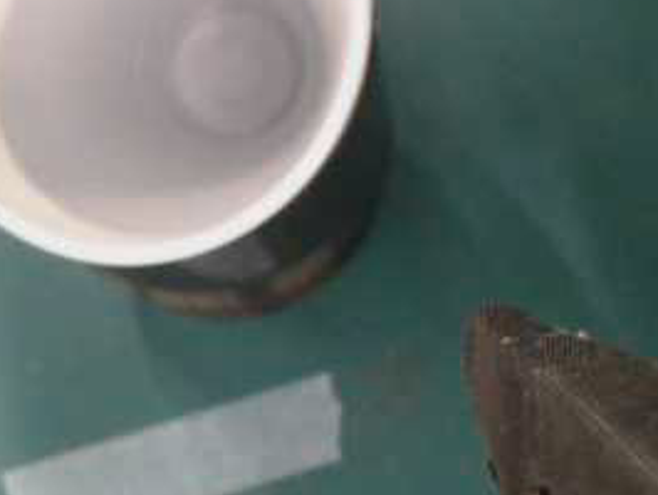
What is the distance between the surface at (x=463, y=300) and the cup at pixel (x=137, y=21), measured point to point? 3.4 in
What is the distance between the surface at (x=515, y=226) and the surface at (x=132, y=154), measured point to point? 3.2 in
What is the distance between the surface at (x=335, y=290) and the surface at (x=441, y=164), measured point to point? 1.4 in
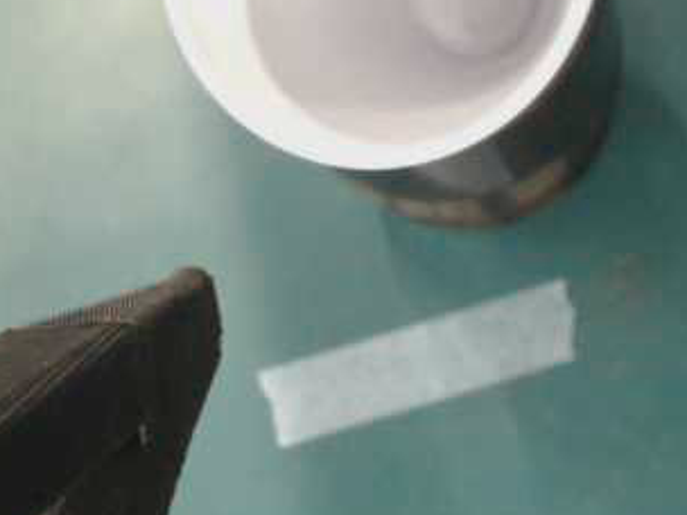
What is the distance between the surface at (x=439, y=118) and the holder at pixel (x=518, y=166), measured point to point? 0.7 in
What is the distance between the surface at (x=353, y=333) and the surface at (x=179, y=132), measured point to point? 2.6 in
What is the distance between the surface at (x=30, y=154) and the surface at (x=254, y=59), measured point to point? 4.1 in
